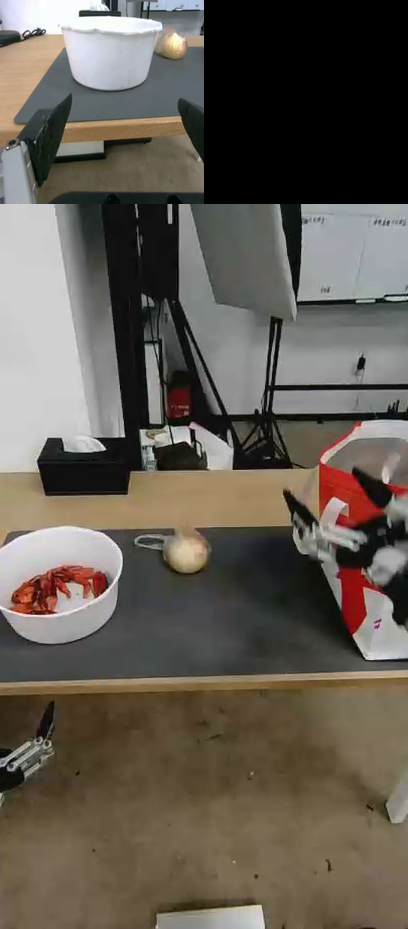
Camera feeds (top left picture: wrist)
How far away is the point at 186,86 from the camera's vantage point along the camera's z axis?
317 millimetres

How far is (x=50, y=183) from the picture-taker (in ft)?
3.430

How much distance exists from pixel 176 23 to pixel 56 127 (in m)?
3.481

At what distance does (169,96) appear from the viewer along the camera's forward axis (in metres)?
0.288

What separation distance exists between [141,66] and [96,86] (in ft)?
0.334

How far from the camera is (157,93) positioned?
0.298 m

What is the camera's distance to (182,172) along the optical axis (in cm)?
104.3

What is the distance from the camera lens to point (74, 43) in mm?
271

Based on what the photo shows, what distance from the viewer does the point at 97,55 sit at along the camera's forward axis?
0.263 meters

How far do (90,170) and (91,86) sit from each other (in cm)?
91.4

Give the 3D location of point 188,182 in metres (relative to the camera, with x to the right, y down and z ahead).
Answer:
(0.658, 0.459, 0.987)

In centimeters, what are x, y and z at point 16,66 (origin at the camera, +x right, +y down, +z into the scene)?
(-25.3, -7.9, 42.6)

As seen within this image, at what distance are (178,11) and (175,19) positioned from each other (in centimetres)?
12.3

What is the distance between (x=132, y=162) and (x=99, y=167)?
0.896 feet

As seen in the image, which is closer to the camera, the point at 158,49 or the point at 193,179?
the point at 158,49

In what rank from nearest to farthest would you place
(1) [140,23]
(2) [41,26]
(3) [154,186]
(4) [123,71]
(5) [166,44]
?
(4) [123,71]
(1) [140,23]
(5) [166,44]
(2) [41,26]
(3) [154,186]

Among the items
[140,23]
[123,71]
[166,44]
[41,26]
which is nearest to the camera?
[123,71]

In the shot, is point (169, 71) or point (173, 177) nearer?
point (169, 71)

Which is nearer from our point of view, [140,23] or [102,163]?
[140,23]

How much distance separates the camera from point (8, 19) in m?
0.773

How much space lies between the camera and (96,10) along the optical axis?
0.697 meters

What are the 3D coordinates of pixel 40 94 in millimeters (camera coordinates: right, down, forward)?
(-127, -11, 298)

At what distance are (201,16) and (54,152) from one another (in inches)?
149.68
